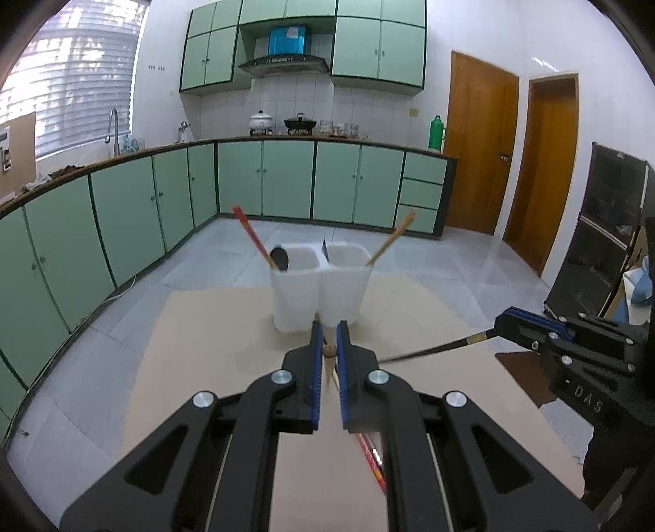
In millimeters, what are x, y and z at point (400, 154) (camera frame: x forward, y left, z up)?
(1804, -571, 902)

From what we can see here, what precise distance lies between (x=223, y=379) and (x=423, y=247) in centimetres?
193.0

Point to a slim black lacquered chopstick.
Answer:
(441, 348)

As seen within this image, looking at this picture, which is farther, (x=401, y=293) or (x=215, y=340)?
(x=401, y=293)

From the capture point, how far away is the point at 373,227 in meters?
2.151

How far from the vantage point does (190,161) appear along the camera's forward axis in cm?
160.5

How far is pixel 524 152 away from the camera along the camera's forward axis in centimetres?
188.2

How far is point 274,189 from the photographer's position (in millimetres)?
2082

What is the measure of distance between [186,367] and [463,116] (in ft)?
9.414

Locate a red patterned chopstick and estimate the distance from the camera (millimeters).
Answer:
(371,456), 212 millimeters

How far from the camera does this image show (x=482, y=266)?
1.777 m

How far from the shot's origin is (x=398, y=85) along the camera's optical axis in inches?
64.59

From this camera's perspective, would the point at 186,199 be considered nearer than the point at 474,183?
Yes

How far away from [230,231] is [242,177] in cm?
50.5

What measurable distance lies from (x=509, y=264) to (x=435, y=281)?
3.409ft

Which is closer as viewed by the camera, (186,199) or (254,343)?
(254,343)

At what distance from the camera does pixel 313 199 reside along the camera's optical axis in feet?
6.867

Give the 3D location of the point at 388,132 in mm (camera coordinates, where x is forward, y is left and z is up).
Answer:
(2192, -594, 1349)

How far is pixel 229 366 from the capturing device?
309 mm
